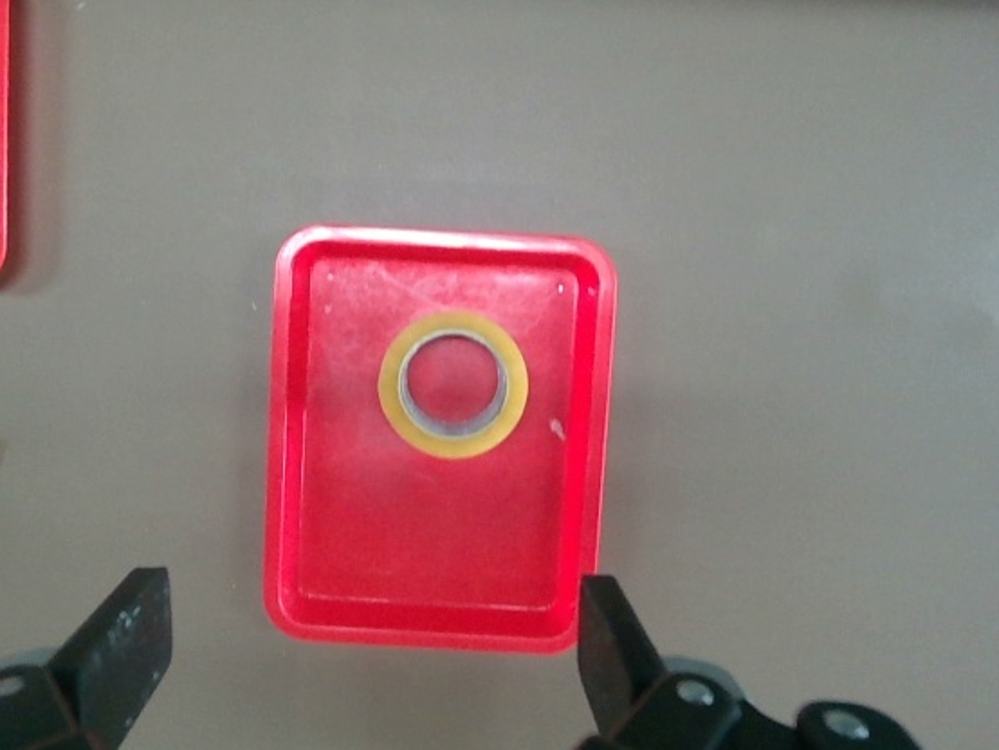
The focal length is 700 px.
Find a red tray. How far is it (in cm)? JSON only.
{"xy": [404, 539], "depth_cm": 58.3}
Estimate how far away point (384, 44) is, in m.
0.559
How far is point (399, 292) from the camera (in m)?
0.570
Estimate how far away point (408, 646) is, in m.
0.561
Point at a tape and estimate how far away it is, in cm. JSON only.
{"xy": [451, 440], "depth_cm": 52.5}
